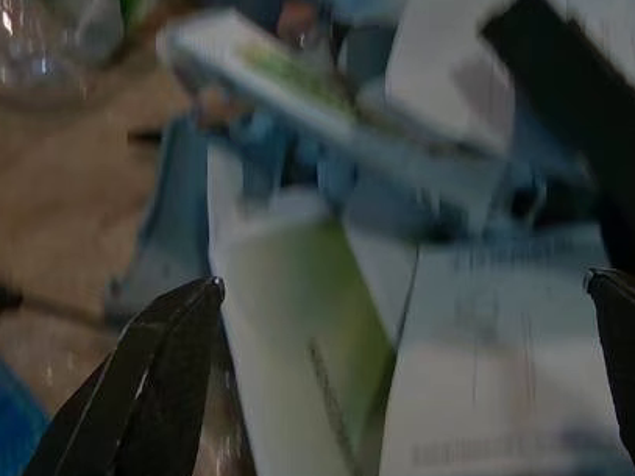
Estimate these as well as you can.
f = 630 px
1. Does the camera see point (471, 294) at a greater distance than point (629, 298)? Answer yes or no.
Yes
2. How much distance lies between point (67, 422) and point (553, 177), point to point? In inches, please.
4.3 inches
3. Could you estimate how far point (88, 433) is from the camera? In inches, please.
2.8 inches
